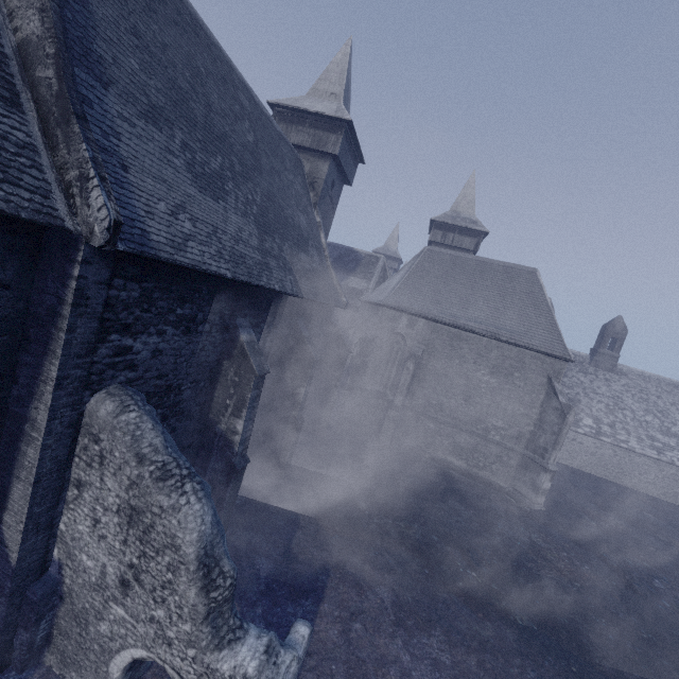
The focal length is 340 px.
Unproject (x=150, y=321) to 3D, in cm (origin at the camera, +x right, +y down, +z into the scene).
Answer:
(-333, -31, 598)

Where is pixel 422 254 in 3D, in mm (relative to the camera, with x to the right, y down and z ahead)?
(5454, -5593, 22234)

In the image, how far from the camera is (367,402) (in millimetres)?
20578

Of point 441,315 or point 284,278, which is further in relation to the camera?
point 441,315

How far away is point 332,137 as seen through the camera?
16.3 meters

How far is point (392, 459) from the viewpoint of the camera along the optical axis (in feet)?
58.5

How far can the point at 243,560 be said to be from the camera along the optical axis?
346 inches

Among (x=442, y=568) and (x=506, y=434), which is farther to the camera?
(x=506, y=434)

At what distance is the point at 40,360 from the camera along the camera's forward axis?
471 cm

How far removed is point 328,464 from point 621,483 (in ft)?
82.7

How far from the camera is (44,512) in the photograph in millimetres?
5168

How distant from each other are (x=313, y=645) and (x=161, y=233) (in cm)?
870

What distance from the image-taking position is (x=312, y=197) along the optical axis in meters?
17.0

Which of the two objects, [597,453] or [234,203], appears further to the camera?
[597,453]

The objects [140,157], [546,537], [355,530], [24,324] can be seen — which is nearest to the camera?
[24,324]

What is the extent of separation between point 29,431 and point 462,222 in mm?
27439

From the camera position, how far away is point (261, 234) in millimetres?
9898

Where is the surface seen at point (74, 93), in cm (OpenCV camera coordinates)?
(-353, -328, 453)

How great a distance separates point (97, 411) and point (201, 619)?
3329 mm

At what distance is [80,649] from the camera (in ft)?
17.7

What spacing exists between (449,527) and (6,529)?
42.9 ft

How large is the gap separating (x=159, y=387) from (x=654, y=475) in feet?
113

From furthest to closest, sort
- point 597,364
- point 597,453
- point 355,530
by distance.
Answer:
point 597,364
point 597,453
point 355,530
